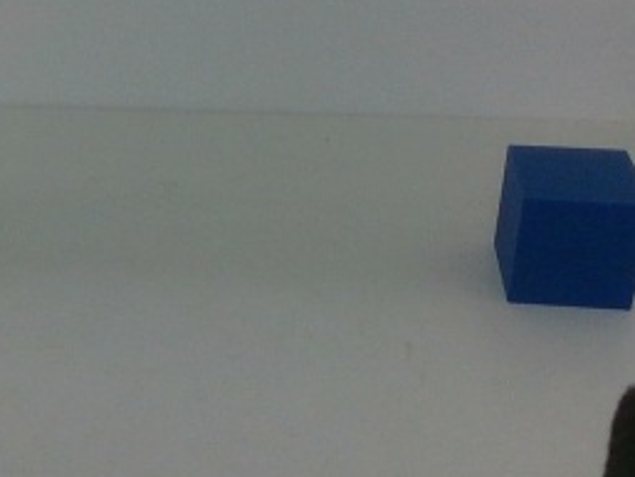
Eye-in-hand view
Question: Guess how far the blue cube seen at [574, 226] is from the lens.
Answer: About 46.9 cm.

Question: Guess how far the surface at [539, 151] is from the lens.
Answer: About 50.4 cm.

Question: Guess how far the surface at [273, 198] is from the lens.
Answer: About 56.1 cm.

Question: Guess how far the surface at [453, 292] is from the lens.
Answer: About 49.9 cm.

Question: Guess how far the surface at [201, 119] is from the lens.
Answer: About 64.3 cm.

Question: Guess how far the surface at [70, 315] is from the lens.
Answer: About 46.0 cm.

